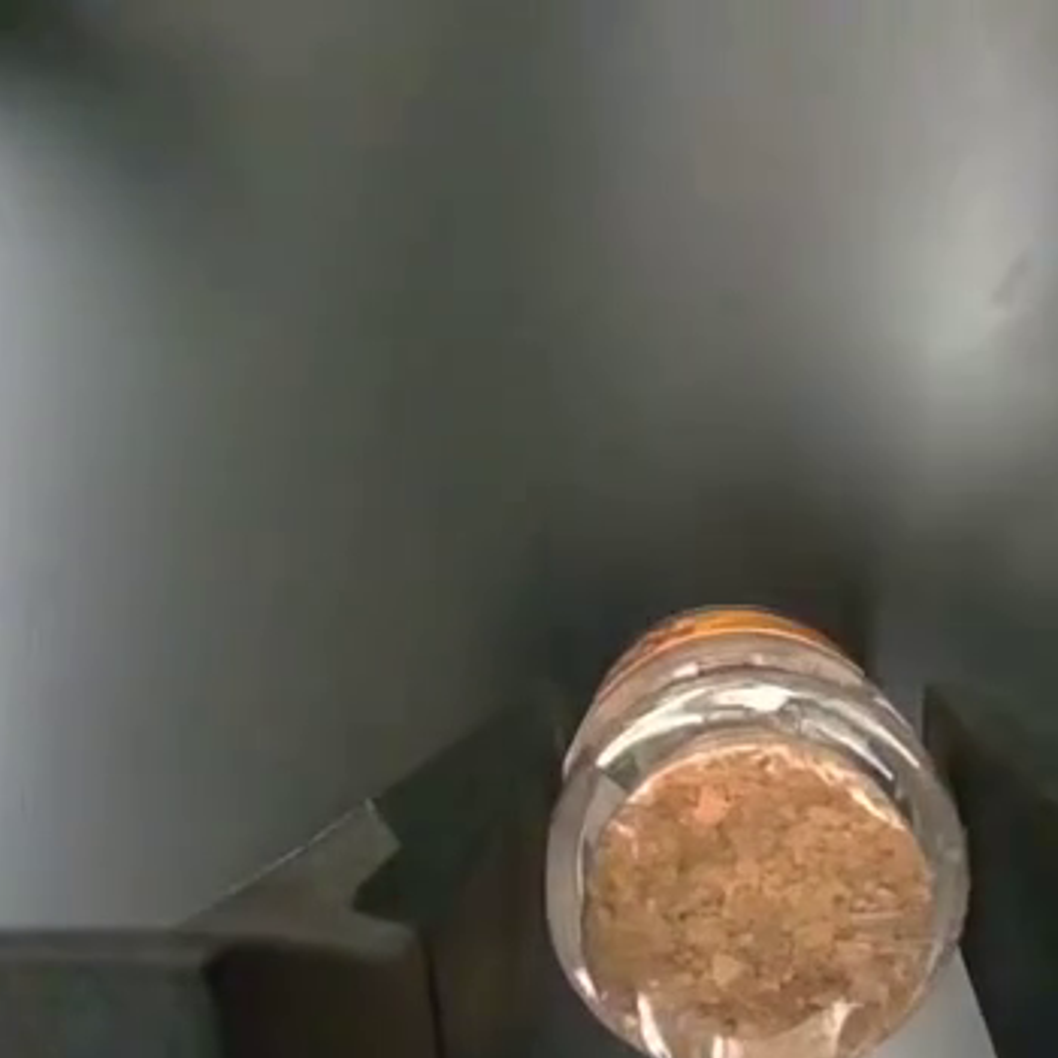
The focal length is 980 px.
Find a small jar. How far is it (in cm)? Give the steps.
Position in the image: (757, 866)
Edge pixels: (592, 1009), (893, 708)
Size in the image = √((893 − 592)² + (1009 − 708)²) = 426 px
Physical size ≈ 3.8 cm
Distance = focal length × physical size / size in the image = 980 × 3.8 / 426 = 8.7 cm
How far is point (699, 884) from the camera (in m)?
0.082
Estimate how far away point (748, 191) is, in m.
0.152
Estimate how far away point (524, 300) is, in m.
0.158
